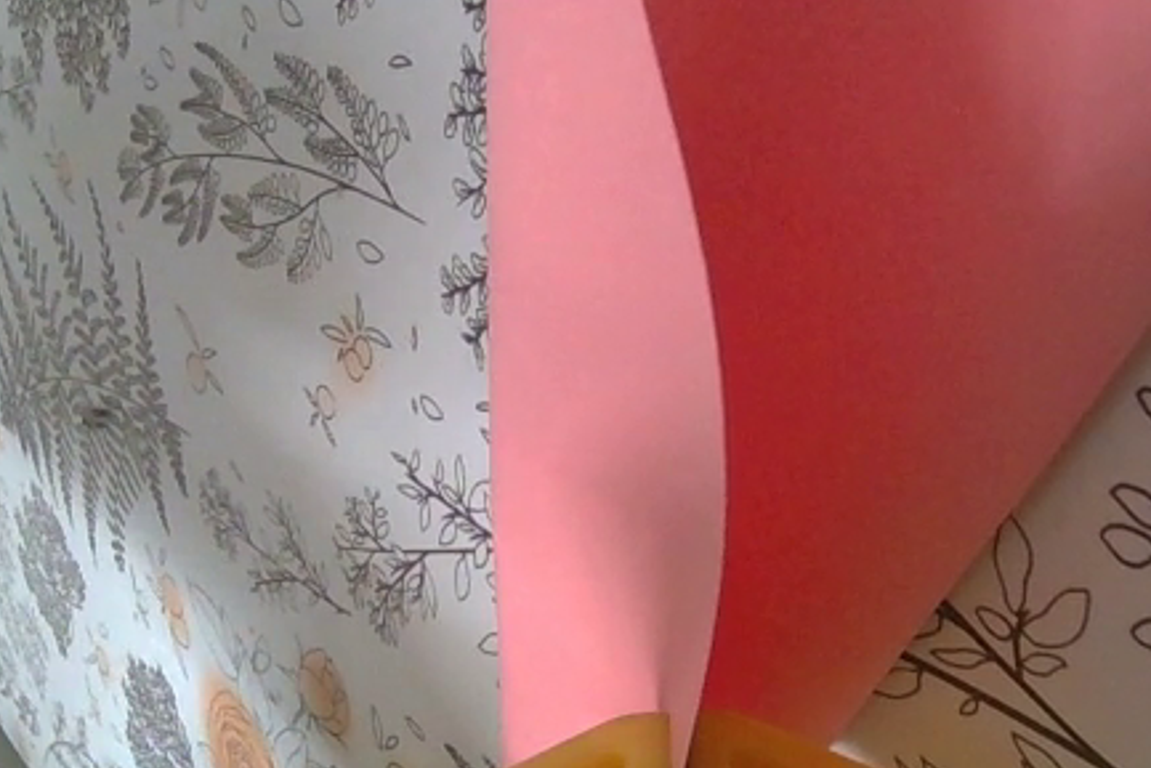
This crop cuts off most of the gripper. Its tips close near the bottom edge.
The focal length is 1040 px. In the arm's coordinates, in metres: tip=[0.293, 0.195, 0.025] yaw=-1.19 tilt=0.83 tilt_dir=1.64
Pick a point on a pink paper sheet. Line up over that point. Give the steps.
Pink paper sheet: pixel (995, 3)
Going straight down, the gripper lands at: (783, 702)
Offset right in the picture: about 0.025 m
Offset up in the picture: about 0.062 m
Picture right, in the arm's axes = (cos(yaw), sin(yaw)) = (cos(-1.19), sin(-1.19)) = (0.372, -0.928)
Picture up, in the arm's axes = (-sin(yaw), cos(yaw)) = (0.928, 0.372)
Move = offset right * picture right + offset up * picture up = 0.025 * (0.372, -0.928) + 0.062 * (0.928, 0.372) = (0.067, 0.000) m
Target = tip + move = (0.293, 0.195) + (0.067, 0.000) = (0.360, 0.195) m
Length of the move = sqrt(0.067^2 + 0.000^2) = 0.067 m
Lined up before the move (within 0.02 m)? 0.067 >= 0.02, so no
